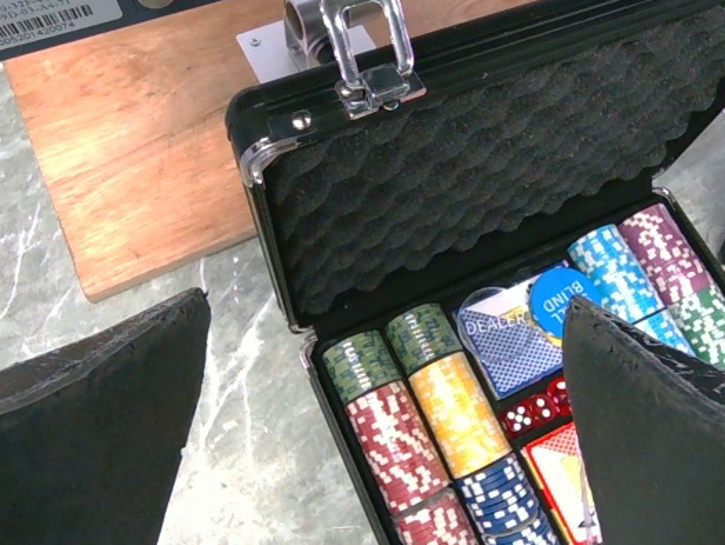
Determine the axial distance between the fingertips and the wooden board located at <124, 93>.
290 mm.
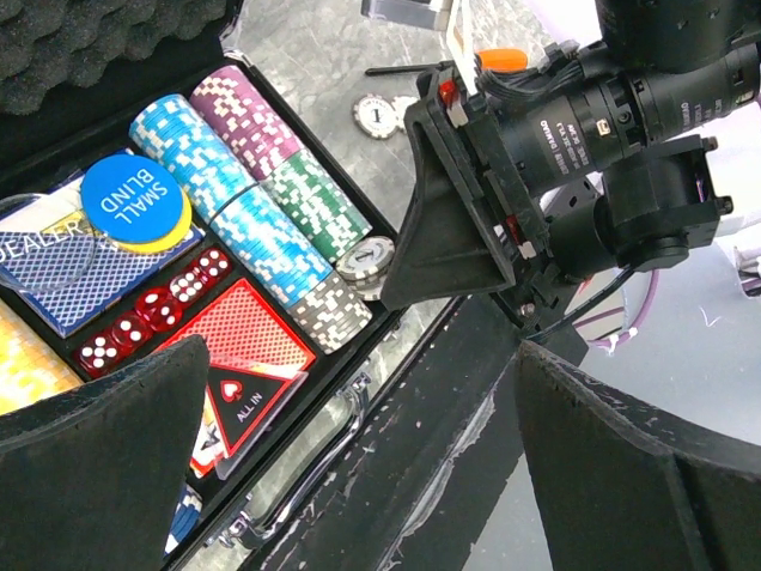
Determine the axial distance between the fingertips and the blue disc located at <131, 194>.
128 mm.
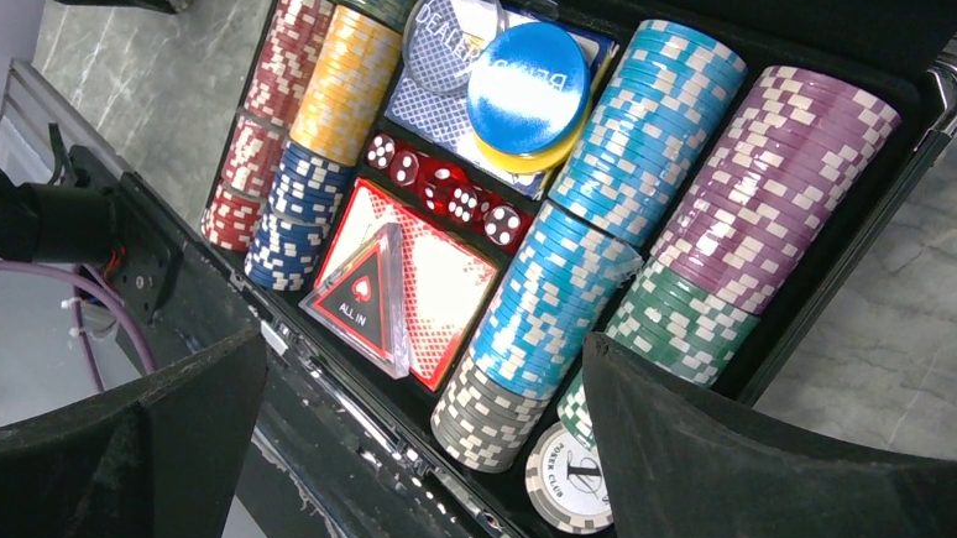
Determine the axial distance between the fingertips and the blue round disc located at <529, 79>.
106 mm.
